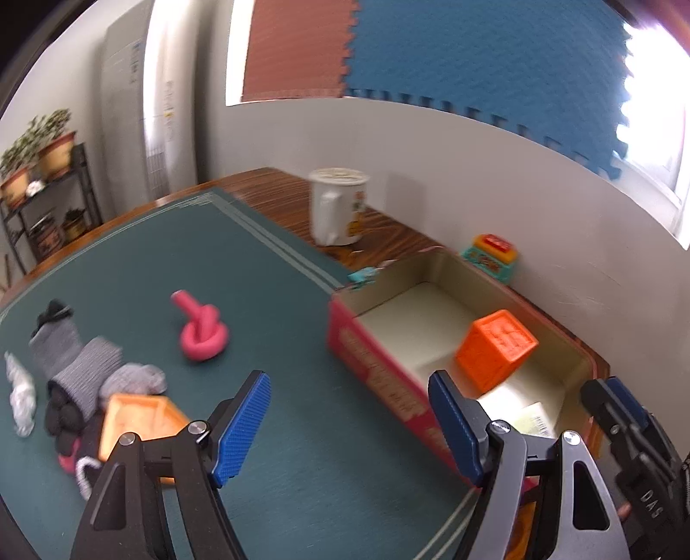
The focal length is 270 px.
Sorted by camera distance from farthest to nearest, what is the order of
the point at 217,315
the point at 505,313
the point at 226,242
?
1. the point at 226,242
2. the point at 217,315
3. the point at 505,313

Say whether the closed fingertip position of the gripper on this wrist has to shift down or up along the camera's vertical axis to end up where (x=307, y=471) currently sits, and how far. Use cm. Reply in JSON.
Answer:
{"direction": "down", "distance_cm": 8.9}

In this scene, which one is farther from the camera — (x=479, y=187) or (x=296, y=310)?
(x=479, y=187)

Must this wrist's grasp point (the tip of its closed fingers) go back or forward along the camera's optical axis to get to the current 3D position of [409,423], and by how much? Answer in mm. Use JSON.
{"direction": "forward", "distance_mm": 59}

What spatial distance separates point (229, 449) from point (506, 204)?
406 mm

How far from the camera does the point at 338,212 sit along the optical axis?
1.136 ft

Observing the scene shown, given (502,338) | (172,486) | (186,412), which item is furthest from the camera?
(502,338)

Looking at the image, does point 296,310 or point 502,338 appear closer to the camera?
point 502,338

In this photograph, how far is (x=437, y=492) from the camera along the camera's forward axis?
15.5cm

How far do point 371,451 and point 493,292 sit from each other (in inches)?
8.50

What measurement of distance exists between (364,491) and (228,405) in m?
0.134

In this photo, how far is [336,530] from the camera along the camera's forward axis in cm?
13.2

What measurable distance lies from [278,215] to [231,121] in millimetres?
752

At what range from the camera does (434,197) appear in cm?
40.2

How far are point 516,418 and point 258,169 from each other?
819 mm

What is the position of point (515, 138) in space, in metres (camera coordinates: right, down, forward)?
(0.226, -0.221, 0.253)

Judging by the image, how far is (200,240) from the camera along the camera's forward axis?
0.379 meters

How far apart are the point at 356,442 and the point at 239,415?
13.2cm

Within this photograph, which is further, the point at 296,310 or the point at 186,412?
the point at 296,310

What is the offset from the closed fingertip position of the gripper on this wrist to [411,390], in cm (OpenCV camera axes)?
(4.3, 2.5, 3.7)

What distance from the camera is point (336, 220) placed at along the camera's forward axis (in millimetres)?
354

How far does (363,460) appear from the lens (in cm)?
17.5

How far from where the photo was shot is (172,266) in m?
0.324

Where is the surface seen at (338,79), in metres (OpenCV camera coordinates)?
(-0.021, -0.499, 0.435)

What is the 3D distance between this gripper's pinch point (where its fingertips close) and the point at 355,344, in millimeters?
73

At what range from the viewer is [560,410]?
0.661 ft

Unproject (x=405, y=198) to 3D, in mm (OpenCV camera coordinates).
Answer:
(104, -188, 446)
